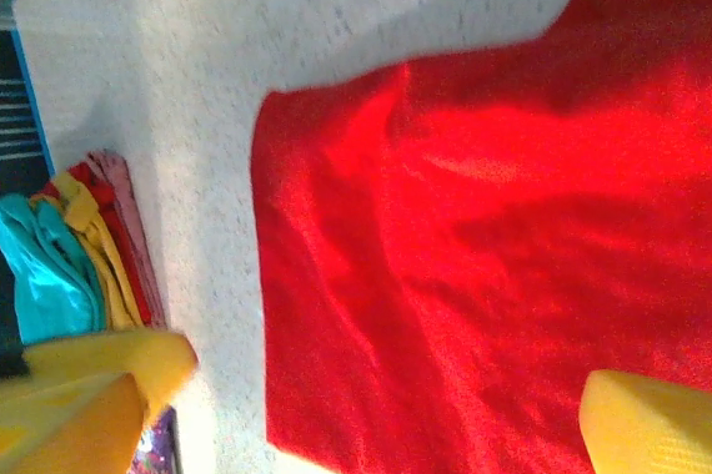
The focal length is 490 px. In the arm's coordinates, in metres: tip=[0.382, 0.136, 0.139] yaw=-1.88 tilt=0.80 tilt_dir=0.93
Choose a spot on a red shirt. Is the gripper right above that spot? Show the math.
Red shirt: pixel (514, 262)
Where the gripper would land: (559, 276)
Error right in the picture ≈ -0.014 m
Error up in the picture ≈ 0.002 m
Picture right, in the arm's axes = (cos(yaw), sin(yaw)) = (cos(-1.88), sin(-1.88)) = (-0.304, -0.953)
Picture up, in the arm's axes = (-sin(yaw), cos(yaw)) = (0.953, -0.304)
Move = error right · picture right + error up · picture up = -0.014 · (-0.304, -0.953) + 0.002 · (0.953, -0.304) = (0.006, 0.013) m
Target = tip + move = (0.382, 0.136) + (0.006, 0.013) = (0.388, 0.149) m
Length of the move = √(0.006² + 0.013²) = 0.014 m
Lined up (within 0.02 m)? 0.014 < 0.02, so yes
